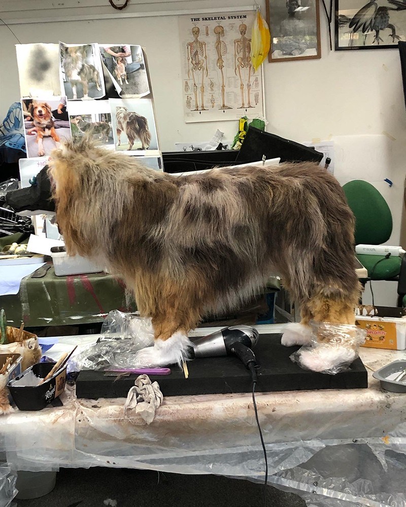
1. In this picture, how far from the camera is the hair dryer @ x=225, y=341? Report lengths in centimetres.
178.5 cm
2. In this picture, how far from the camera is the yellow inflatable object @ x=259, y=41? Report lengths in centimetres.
330.8 cm
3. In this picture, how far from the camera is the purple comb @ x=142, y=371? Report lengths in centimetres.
168.8 cm
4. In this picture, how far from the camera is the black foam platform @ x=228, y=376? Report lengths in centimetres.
165.5 cm
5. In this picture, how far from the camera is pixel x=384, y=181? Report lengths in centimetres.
363.8 cm
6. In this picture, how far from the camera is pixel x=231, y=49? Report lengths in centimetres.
338.0 cm
